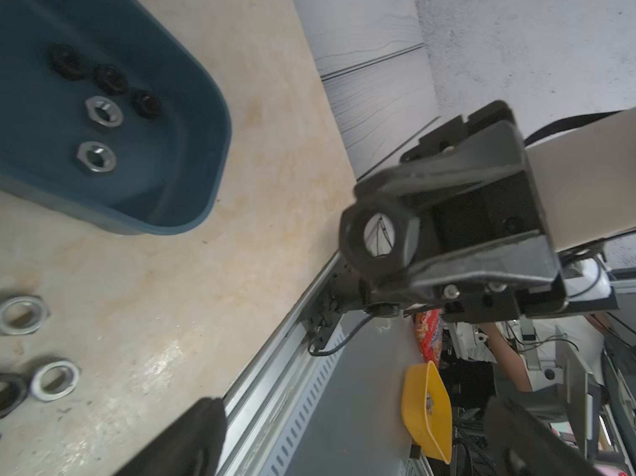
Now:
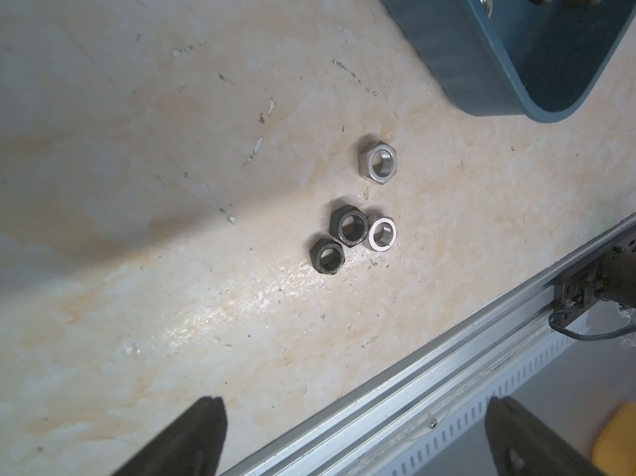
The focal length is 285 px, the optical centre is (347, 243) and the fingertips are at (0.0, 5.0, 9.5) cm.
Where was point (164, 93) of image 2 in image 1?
out of view
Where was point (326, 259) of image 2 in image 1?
out of view
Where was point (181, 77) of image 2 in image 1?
out of view
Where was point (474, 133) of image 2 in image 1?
[154, 244]
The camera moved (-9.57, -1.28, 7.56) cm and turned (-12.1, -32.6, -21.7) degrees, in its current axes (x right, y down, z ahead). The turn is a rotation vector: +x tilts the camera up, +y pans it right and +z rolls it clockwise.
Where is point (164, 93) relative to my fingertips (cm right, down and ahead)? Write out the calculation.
In image 1: out of view, so can't triangulate
Depth ≈ 13.9 cm
Right of the camera ≈ -9.0 cm
Down from the camera ≈ -6.9 cm
Offset = (right, down, depth) - fingertips = (-9.0, -6.9, 13.9) - (0.0, 5.0, 9.5) = (-9.0, -11.9, 4.4) cm
Between the fingers? no
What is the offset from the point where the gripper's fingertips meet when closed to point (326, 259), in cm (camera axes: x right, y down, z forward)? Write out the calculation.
In image 1: out of view, so can't triangulate
Depth ≈ 19.5 cm
Right of the camera = (x - centre x) * depth / focal length = (326 - 347) * 19.5 / 285 = -1.4 cm
Down from the camera = (y - centre y) * depth / focal length = (259 - 243) * 19.5 / 285 = 1.1 cm
Offset = (right, down, depth) - fingertips = (-1.4, 1.1, 19.5) - (0.0, 5.0, 9.5) = (-1.4, -3.9, 10.0) cm
Between the fingers? no
